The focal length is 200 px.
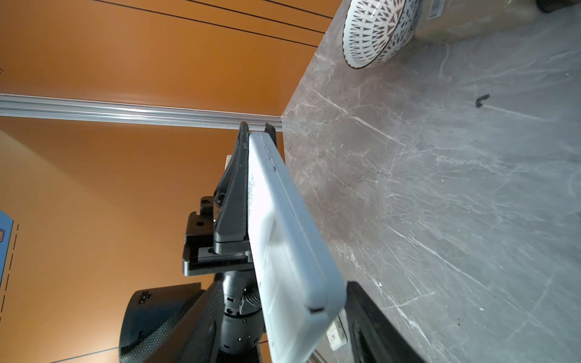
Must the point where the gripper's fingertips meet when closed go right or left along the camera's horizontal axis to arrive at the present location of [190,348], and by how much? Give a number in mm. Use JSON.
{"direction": "left", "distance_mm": 28}

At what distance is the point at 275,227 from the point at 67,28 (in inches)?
24.84

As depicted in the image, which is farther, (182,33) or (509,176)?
(182,33)

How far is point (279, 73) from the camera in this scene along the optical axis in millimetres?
591

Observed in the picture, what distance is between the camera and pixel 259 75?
596 millimetres

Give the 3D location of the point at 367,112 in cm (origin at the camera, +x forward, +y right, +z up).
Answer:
(34.8, 14.3, 10.1)

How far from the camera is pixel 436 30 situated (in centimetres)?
19.9

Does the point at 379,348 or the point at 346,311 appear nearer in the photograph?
the point at 379,348

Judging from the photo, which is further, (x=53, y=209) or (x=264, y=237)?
(x=53, y=209)

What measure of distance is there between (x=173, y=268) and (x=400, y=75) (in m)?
0.707

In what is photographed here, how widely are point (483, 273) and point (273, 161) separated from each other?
235 mm

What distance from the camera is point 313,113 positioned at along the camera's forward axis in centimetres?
54.0

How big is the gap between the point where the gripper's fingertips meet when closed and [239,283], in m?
0.089

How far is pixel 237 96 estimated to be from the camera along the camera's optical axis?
67.3cm

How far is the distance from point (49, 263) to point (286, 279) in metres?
0.780

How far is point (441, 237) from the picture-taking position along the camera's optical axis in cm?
23.4

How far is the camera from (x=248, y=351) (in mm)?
193

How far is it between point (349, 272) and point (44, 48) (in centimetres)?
79.9

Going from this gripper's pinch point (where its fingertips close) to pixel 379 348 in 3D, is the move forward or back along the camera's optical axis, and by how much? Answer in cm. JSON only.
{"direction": "back", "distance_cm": 3.3}

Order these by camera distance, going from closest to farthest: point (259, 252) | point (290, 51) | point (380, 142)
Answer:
point (259, 252), point (380, 142), point (290, 51)

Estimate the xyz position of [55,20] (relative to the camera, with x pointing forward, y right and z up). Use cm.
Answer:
(40.3, -45.2, 28.8)

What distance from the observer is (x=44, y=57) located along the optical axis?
0.474 metres

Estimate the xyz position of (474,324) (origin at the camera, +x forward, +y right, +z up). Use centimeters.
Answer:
(20.5, 19.2, -14.0)

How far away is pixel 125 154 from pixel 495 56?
32.73 inches

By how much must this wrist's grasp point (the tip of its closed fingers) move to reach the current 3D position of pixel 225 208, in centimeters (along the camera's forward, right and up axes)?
(5.1, -4.0, 2.8)

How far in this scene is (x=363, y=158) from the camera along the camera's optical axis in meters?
0.359

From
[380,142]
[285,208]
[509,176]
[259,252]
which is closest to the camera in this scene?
[285,208]
